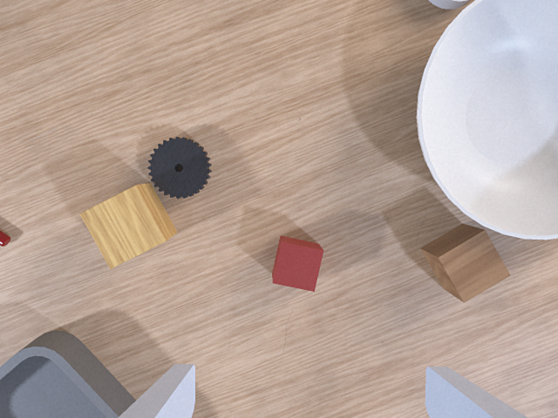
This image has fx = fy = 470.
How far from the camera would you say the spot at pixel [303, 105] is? 384 millimetres.
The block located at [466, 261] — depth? 358 millimetres.
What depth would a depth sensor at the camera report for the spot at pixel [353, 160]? 389 millimetres.
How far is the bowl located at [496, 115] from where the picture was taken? 386 millimetres.
